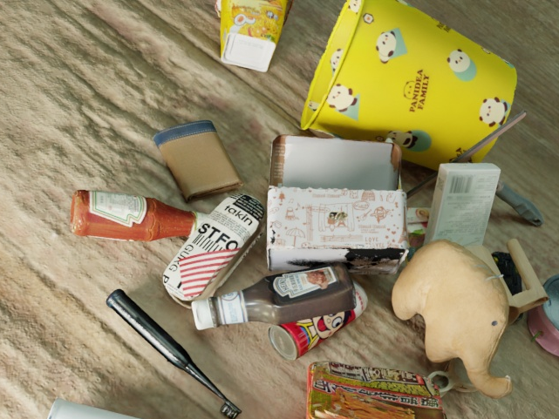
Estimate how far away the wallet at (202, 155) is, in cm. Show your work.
Edge pixels: (179, 124), (214, 194)
True span across the view ≈ 10.9 cm
Span in pixels = √((214 − 179)² + (194 − 124)²) = 78 px
Focal length ≈ 800 px
Depth = focal length × true span / span in pixels = 800 × 10.9 / 78 = 111.8 cm
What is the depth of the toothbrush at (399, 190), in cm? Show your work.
Edge pixels: (395, 143), (399, 268)
True span across the view ≈ 17.5 cm
Span in pixels = √((399 − 395)² + (268 − 143)²) = 125 px
Depth = focal length × true span / span in pixels = 800 × 17.5 / 125 = 112.0 cm
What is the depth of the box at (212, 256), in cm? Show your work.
Edge pixels: (251, 196), (176, 302)
True span across the view ≈ 16.5 cm
Span in pixels = √((251 − 176)² + (302 − 196)²) = 130 px
Depth = focal length × true span / span in pixels = 800 × 16.5 / 130 = 101.5 cm
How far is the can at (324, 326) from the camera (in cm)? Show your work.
Edge pixels: (273, 348), (367, 298)
True span across the view ≈ 13.6 cm
Span in pixels = √((367 − 273)² + (348 − 298)²) = 106 px
Depth = focal length × true span / span in pixels = 800 × 13.6 / 106 = 102.6 cm
